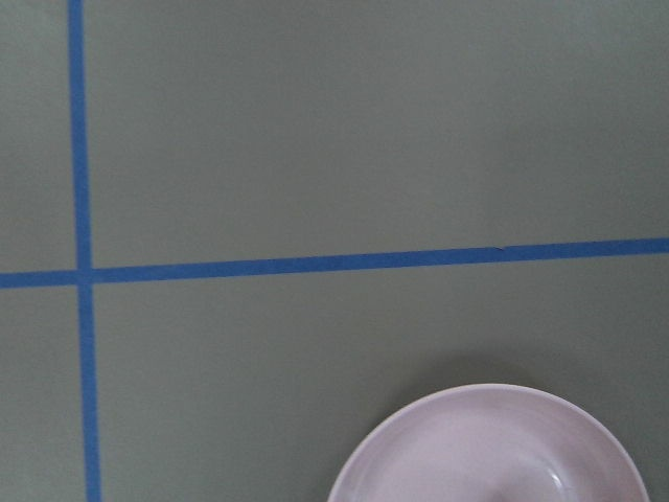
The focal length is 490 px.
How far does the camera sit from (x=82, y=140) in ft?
1.092

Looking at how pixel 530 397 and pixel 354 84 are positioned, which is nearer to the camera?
pixel 530 397

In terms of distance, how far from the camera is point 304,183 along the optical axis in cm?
32.7

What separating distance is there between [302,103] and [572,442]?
28.4 cm

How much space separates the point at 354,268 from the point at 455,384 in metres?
0.102

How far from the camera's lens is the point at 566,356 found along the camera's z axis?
1.048 feet

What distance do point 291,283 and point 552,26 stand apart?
245 mm

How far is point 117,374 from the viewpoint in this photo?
1.088 ft

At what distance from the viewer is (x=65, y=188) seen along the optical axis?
13.12 inches

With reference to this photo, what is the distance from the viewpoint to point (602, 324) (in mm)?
318

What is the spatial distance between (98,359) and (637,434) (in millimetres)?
363

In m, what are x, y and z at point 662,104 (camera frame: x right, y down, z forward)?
(0.216, -0.098, 0.318)

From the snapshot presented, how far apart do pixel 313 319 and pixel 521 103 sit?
20.0cm

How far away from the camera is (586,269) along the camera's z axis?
319 mm

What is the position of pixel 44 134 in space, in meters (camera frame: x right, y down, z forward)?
(-0.200, -0.082, 0.334)

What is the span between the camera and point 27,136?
33.5 centimetres

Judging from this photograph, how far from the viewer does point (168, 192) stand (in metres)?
0.331

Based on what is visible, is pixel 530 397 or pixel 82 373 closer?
pixel 530 397

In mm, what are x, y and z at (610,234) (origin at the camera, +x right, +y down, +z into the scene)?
(182, -12, 318)

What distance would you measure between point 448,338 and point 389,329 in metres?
0.040
